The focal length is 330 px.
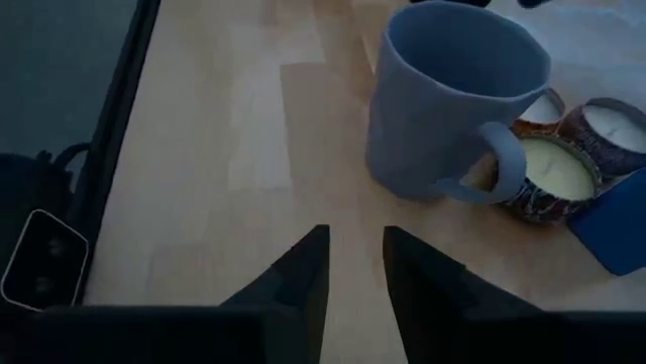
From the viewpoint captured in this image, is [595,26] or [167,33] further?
[595,26]

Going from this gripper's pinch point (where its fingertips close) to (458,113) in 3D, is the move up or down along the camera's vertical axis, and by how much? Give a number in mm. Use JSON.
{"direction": "up", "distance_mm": 52}

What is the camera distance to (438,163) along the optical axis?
19.2 cm

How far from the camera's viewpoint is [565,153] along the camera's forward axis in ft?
0.76

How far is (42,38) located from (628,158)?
496mm

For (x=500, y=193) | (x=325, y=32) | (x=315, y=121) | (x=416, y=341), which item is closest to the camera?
(x=416, y=341)

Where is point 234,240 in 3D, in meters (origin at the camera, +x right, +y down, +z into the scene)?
(-0.056, 0.035, 0.202)

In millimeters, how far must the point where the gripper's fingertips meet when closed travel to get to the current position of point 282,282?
48

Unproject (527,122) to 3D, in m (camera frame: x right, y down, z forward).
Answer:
(0.150, -0.045, 0.240)

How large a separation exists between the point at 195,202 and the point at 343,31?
0.788 ft

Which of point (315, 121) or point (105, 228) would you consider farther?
point (315, 121)

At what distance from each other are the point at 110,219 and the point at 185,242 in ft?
0.17

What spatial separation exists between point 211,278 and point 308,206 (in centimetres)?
7.4

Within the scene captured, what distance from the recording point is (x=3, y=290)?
0.13m

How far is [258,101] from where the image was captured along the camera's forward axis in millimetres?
274

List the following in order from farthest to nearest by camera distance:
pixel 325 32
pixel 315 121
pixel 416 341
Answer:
pixel 325 32 → pixel 315 121 → pixel 416 341

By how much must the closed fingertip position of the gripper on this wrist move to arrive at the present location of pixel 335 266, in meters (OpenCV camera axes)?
(-0.004, 0.032, 0.089)

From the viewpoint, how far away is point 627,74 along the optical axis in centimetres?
34.5

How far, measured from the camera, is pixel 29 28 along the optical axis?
0.31 m

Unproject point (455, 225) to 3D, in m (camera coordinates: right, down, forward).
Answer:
(0.090, 0.029, 0.222)

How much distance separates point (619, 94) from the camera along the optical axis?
1.059 feet

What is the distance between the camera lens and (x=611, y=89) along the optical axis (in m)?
0.33

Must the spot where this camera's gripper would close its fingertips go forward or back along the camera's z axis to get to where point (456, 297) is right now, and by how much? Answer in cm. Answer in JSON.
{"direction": "back", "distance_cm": 4.8}

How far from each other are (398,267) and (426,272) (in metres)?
0.02

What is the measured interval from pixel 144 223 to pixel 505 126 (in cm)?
21.3

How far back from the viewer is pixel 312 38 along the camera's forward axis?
0.33m

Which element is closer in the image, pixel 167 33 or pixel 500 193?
pixel 500 193
